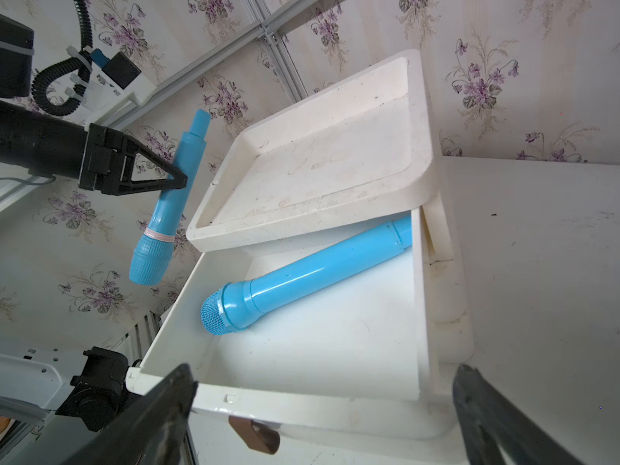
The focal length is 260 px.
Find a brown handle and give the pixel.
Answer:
(254, 435)

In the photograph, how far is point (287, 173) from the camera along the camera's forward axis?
314 millimetres

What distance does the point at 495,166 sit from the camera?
19.49 inches

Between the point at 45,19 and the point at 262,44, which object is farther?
the point at 262,44

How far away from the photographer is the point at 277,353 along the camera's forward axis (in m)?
0.250

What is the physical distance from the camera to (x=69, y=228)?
0.614 meters

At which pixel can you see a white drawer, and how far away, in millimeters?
(307,409), 139 millimeters

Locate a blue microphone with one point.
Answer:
[307,274]

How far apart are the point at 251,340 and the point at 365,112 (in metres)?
0.288

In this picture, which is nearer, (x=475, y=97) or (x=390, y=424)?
(x=390, y=424)

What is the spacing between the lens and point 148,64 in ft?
2.062

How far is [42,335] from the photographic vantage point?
62.8cm

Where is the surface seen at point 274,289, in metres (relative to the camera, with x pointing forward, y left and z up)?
(0.260, 0.034, -0.052)

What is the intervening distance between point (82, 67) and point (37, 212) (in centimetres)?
47.2

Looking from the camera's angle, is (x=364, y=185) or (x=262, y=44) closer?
(x=364, y=185)

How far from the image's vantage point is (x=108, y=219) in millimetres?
652

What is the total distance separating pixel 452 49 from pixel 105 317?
0.977 metres

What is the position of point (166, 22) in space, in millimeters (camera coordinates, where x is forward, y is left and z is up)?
(629, 342, 467)

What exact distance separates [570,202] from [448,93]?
0.970 feet

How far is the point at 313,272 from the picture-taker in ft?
0.828
